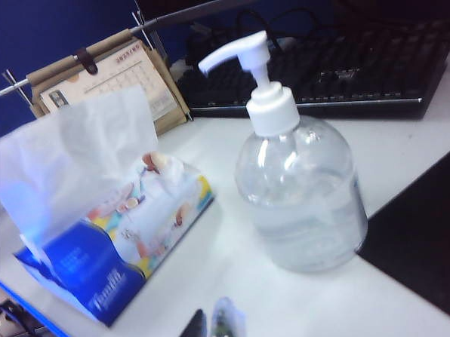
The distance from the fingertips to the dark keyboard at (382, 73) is 352 mm.
